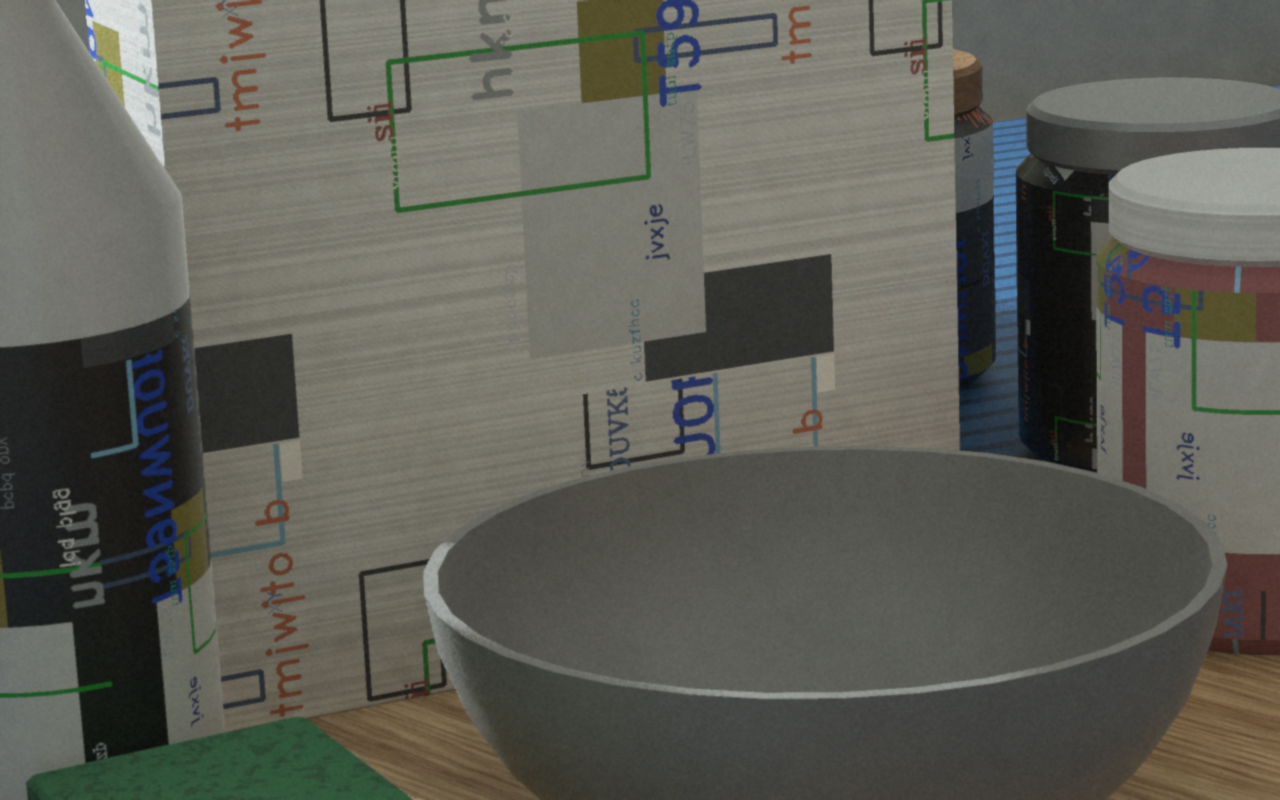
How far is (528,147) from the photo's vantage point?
2.559 ft

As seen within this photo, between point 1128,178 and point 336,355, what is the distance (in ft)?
0.655

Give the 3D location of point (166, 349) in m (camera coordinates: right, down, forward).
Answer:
(-0.096, -0.010, 0.666)

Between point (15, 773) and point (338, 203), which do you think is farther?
point (338, 203)

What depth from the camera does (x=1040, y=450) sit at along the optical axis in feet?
3.141

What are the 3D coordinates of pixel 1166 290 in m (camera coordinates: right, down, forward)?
(0.125, -0.026, 0.785)

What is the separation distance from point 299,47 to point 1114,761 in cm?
25.0

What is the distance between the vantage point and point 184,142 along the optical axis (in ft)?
2.440

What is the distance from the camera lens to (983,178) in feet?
3.402

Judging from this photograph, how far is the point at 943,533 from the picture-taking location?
0.764 meters

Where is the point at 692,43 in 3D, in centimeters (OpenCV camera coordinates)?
(1.3, -8.6, 79.2)

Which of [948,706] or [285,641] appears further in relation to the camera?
[285,641]

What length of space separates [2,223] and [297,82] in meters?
0.127

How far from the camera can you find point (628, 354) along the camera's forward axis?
803mm

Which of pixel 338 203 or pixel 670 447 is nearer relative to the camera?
pixel 338 203

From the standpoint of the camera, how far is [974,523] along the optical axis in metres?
0.761

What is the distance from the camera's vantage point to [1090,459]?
0.942 metres

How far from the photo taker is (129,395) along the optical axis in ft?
2.159

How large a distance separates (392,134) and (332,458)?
0.255 feet

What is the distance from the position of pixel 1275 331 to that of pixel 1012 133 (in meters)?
0.694

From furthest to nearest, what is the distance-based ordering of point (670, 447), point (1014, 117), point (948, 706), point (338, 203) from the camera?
point (1014, 117) → point (670, 447) → point (338, 203) → point (948, 706)

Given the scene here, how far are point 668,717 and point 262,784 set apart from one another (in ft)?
0.287

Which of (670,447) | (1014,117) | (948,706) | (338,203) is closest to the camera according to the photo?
(948,706)
